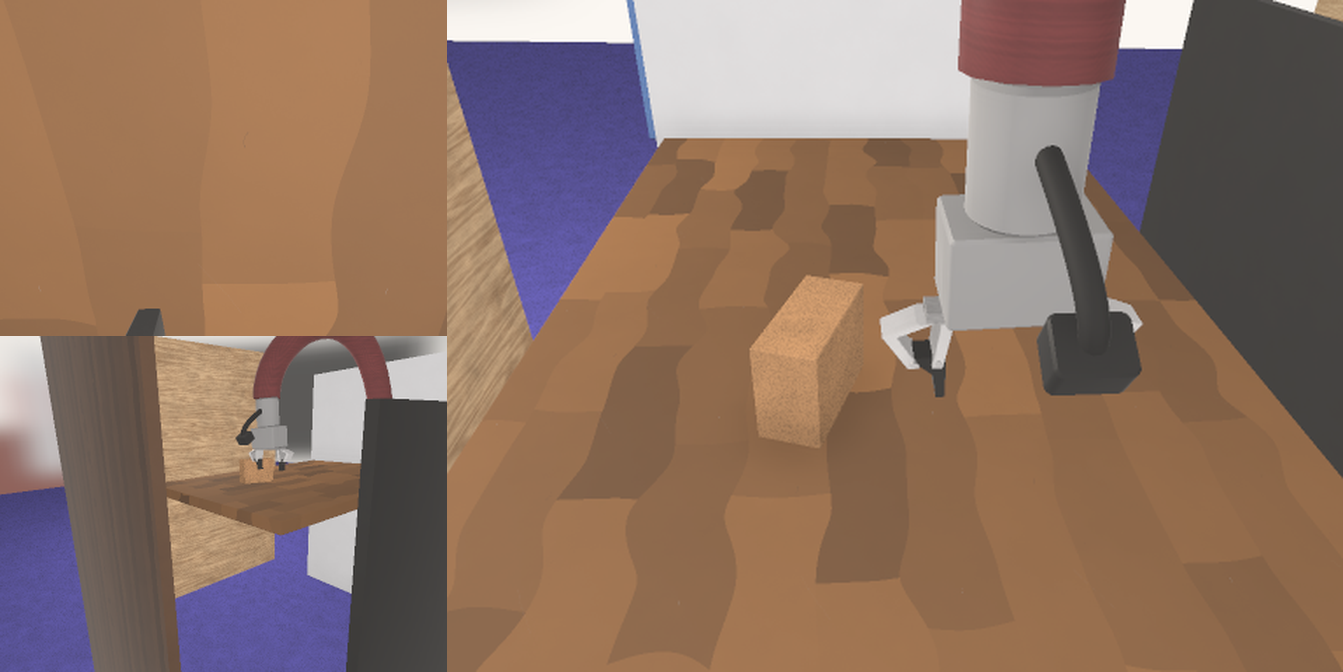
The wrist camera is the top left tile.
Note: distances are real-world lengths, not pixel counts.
**Question:** Work out how far point (292, 147) is from point (188, 198). Tell me briefly.
**Answer:** 4 centimetres

**Question:** What is the depth value of point (418, 244)? Tell me briefly.
**Answer:** Looks like 16 centimetres.

**Question:** From the camera, how far is point (377, 95)? Tell me briefly.
**Answer:** Looks like 14 centimetres.

**Question:** Range to point (188, 198)? Answer in a sentence.
**Answer:** That's 17 centimetres.

